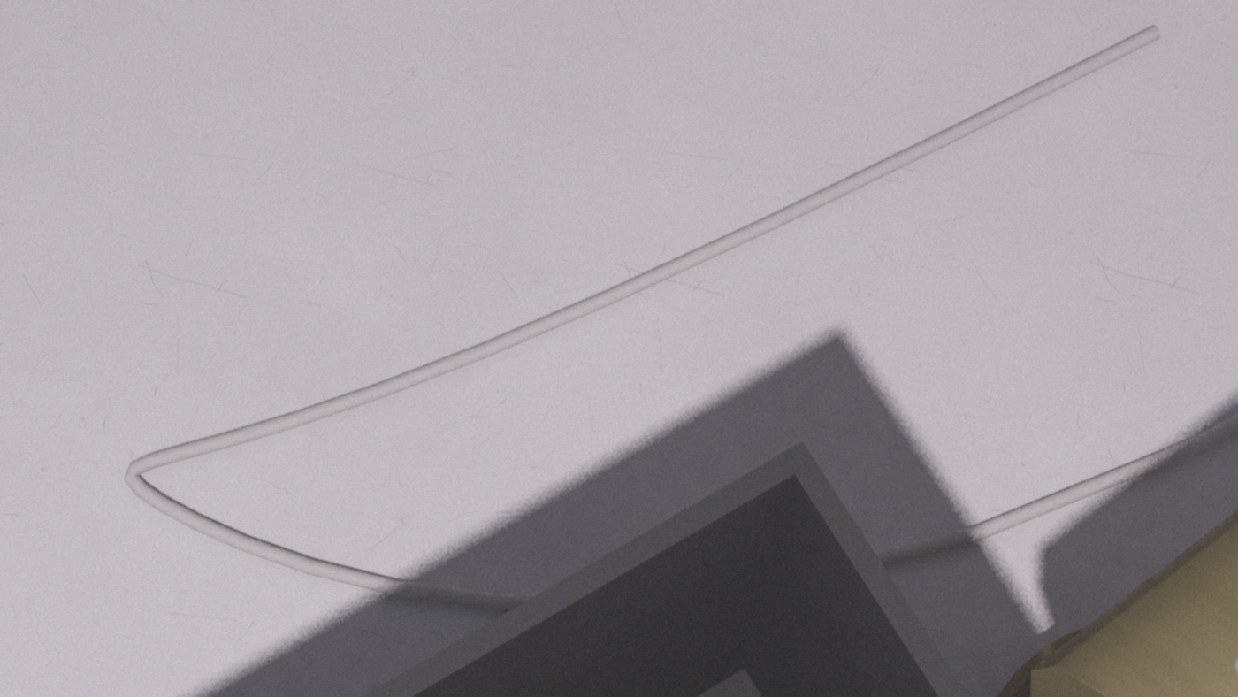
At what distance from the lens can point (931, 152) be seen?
85.4cm

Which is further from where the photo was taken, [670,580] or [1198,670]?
[670,580]

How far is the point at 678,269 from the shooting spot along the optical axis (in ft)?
2.745

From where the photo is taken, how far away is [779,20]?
2.863 feet

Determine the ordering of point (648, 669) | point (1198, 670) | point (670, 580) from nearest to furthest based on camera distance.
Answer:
point (1198, 670), point (670, 580), point (648, 669)

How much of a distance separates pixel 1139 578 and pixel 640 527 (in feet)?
0.533

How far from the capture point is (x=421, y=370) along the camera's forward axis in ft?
2.701

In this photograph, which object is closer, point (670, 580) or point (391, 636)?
point (670, 580)

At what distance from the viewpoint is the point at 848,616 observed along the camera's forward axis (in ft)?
2.016

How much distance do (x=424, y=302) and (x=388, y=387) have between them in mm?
34

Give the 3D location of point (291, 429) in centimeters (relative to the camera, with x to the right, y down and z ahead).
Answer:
(-10.8, 2.7, 82.1)

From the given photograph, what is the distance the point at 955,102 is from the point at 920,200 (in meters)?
0.039

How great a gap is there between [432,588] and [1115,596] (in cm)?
22.0

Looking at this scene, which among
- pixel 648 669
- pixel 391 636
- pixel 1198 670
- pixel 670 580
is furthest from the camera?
pixel 391 636

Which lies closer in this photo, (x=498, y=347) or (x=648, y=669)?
(x=648, y=669)

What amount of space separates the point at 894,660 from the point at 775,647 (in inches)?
5.24

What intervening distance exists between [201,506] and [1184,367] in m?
0.329

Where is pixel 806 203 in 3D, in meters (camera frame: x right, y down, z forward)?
(0.064, -0.049, 0.844)

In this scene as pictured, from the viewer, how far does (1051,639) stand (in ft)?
2.624

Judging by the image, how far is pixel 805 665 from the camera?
0.698m

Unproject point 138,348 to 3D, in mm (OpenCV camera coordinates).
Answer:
(-160, 0, 830)

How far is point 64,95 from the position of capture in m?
0.861

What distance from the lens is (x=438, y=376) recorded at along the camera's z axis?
2.709 feet
